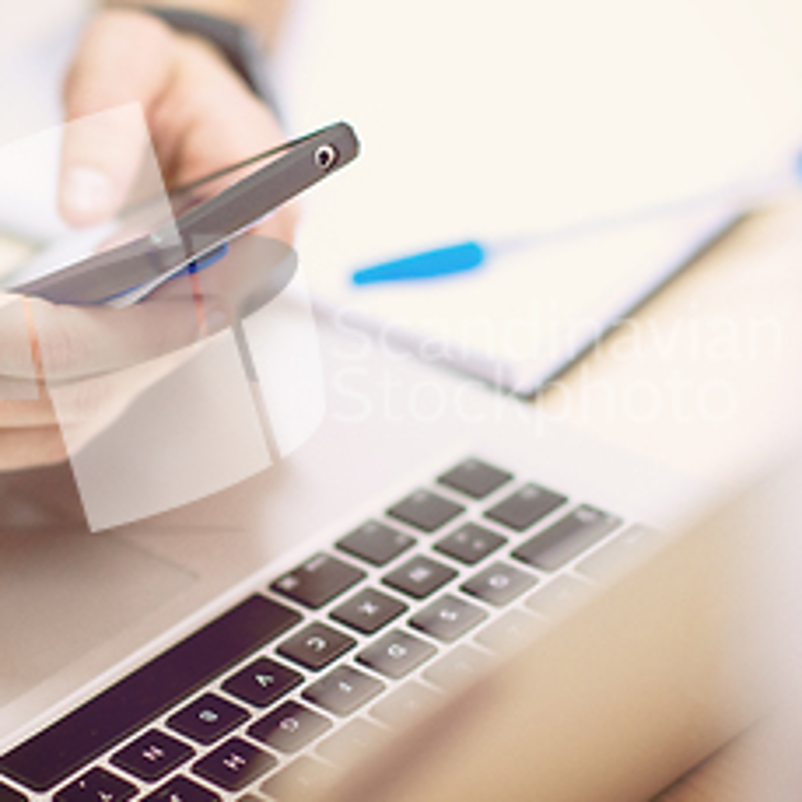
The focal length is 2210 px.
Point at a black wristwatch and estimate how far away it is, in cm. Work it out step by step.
Position in the image: (225, 47)
Edges: (141, 5), (278, 106)
Size in the image = √((278 - 141)² + (106 - 5)²) = 170 px
Actual size ≈ 5.7 cm
Depth = focal length × actual size / size in the image = 2210 × 5.7 / 170 = 74.1 cm
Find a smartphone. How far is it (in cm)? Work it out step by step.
Position in the image: (194, 222)
Edges: (12, 292), (355, 134)
Size in the image = √((355 - 12)² + (292 - 134)²) = 378 px
Actual size ≈ 9.3 cm
Depth = focal length × actual size / size in the image = 2210 × 9.3 / 378 = 54.4 cm
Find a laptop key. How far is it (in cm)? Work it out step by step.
Position in the image: (148, 691)
Edges: (8, 775), (285, 607)
Size in the image = √((285 - 8)² + (775 - 607)²) = 324 px
Actual size ≈ 7.6 cm
Depth = focal length × actual size / size in the image = 2210 × 7.6 / 324 = 51.8 cm
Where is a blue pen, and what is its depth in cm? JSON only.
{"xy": [607, 222], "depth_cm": 66.8}
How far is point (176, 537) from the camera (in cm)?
57.0
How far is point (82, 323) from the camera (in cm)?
53.9
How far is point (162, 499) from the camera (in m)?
0.576
